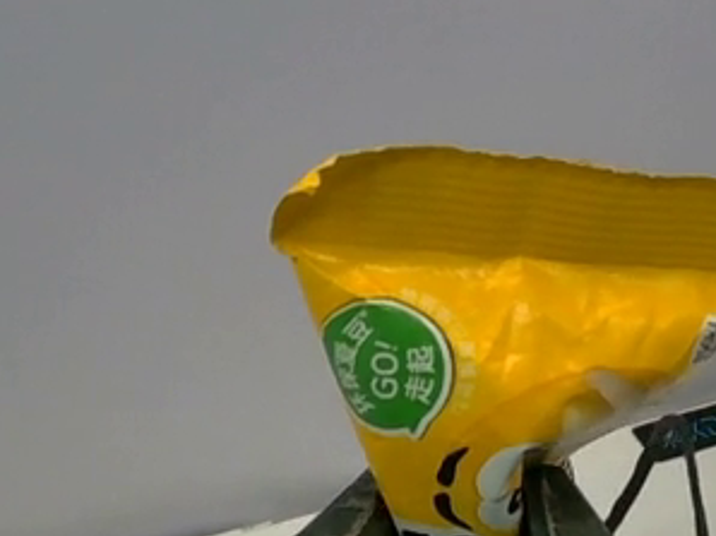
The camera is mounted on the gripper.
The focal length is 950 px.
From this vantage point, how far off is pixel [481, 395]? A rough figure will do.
0.11 m
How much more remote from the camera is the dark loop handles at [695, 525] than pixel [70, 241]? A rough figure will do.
0.12 m
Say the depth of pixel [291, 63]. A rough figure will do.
0.40 m
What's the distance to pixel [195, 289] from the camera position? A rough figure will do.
0.45 m
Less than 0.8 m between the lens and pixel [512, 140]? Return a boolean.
true
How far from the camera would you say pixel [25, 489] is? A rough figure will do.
0.49 m
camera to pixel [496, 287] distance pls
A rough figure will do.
0.11 m
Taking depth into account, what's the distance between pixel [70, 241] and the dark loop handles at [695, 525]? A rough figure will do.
0.38 m
